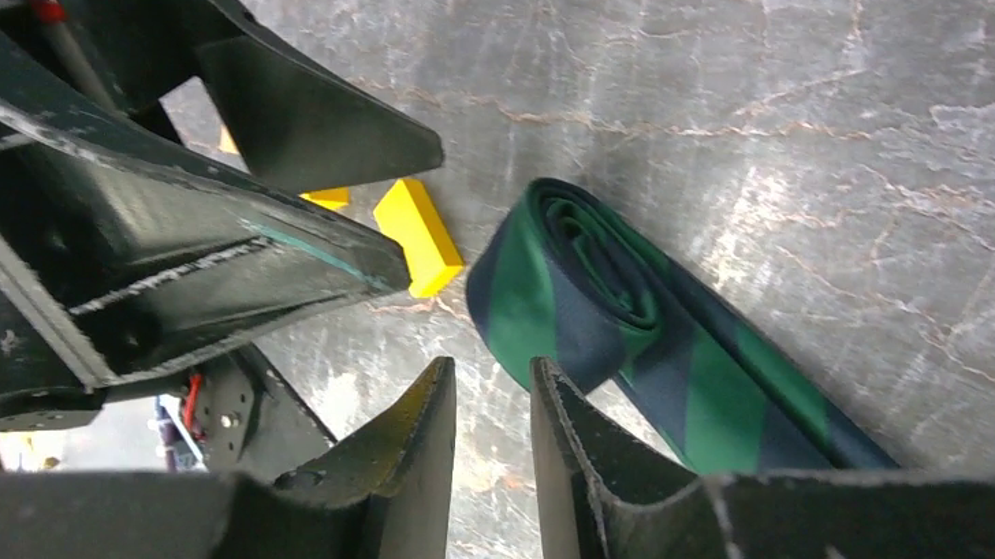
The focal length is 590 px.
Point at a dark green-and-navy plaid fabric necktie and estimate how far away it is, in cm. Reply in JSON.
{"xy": [580, 298], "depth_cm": 17.1}
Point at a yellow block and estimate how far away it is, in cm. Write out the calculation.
Position in the image: (406, 216)
Edges: (391, 189), (442, 287)
Span in the image = sqrt((442 - 391)**2 + (287 - 189)**2) = 110 px
Actual span ~ 5.3 cm
Depth = focal length * actual span / span in the image = 590 * 5.3 / 110 = 28.4 cm
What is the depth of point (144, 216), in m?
0.14
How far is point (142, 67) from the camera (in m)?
0.18
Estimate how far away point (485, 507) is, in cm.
26.3
